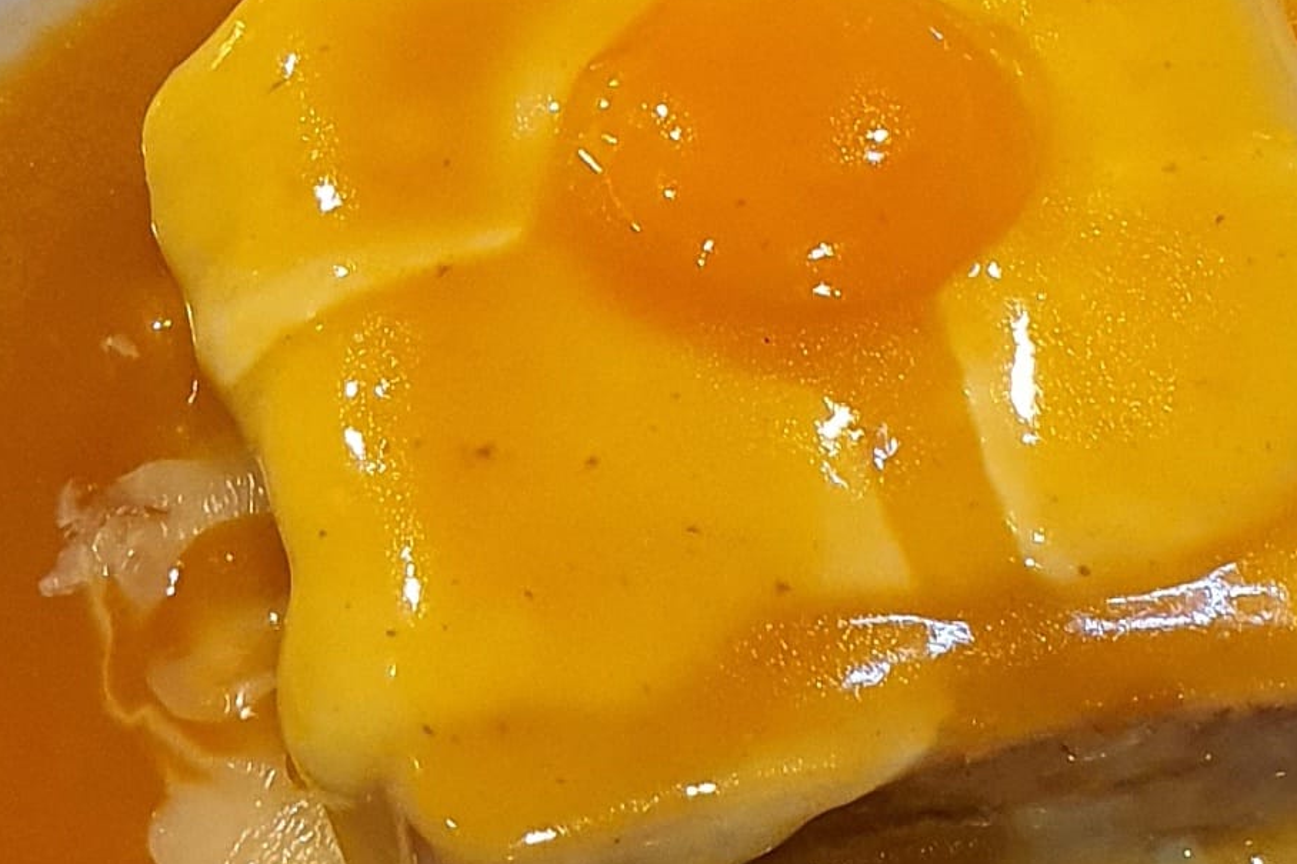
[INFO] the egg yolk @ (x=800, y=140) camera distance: 350 mm
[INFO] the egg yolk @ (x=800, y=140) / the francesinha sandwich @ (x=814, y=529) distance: 38 mm
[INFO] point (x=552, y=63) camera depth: 363 mm
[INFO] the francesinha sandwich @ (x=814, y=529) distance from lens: 333 mm
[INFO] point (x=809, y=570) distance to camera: 331 mm
